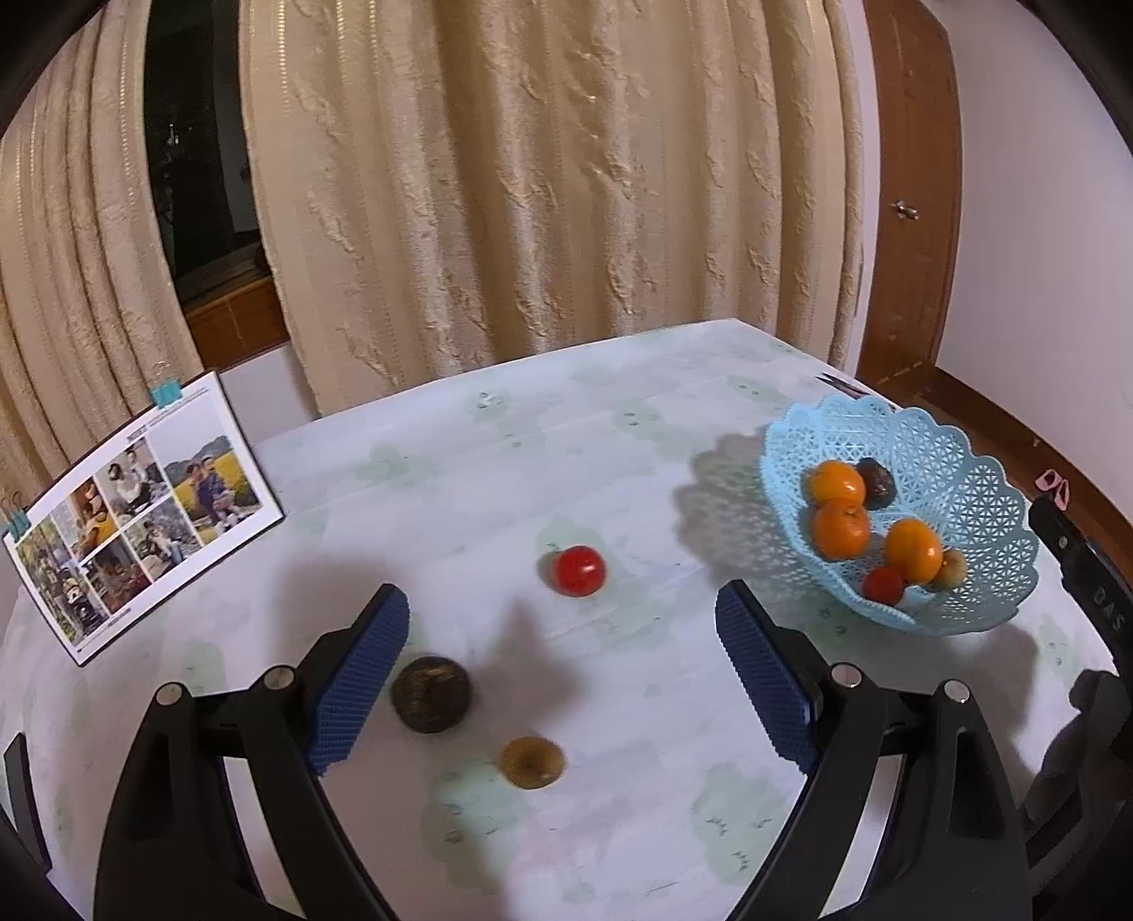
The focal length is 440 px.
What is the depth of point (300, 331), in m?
0.49
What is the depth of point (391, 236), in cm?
48.1
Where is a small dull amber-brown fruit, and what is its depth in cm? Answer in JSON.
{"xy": [532, 762], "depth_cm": 15.1}
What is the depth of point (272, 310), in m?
0.54
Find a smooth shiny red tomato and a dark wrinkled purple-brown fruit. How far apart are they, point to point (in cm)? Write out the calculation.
Smooth shiny red tomato: at (579, 570), depth: about 23.3 cm
Dark wrinkled purple-brown fruit: at (879, 482), depth: about 24.5 cm
Gap in the image plane: about 21.7 cm
Depth gap = 24.5 - 23.3 = 1.2 cm
Straight-line distance = sqrt(gap in the image plane^2 + depth gap^2) = sqrt(21.7^2 + 1.2^2) = 21.7 cm
